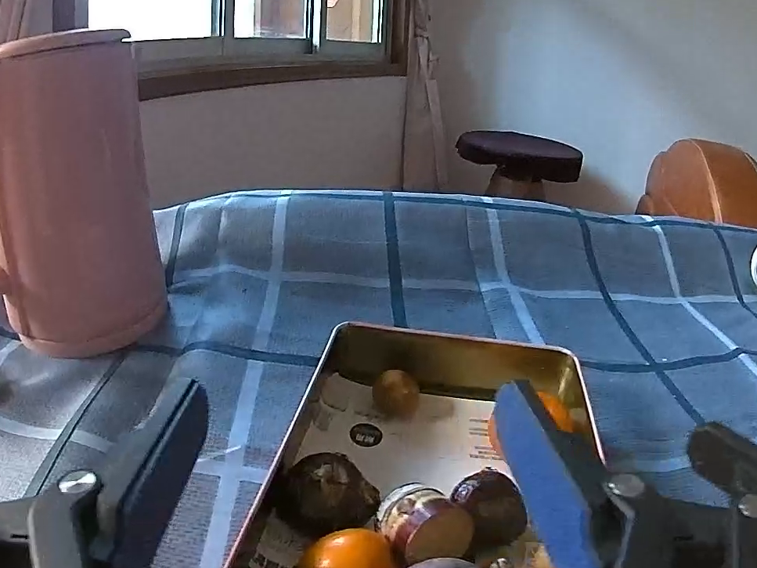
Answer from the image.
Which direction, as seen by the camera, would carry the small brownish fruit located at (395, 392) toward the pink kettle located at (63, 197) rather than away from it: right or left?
left
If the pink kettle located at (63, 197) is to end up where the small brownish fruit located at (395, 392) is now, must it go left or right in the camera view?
right
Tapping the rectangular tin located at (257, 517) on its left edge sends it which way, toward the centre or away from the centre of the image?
toward the centre
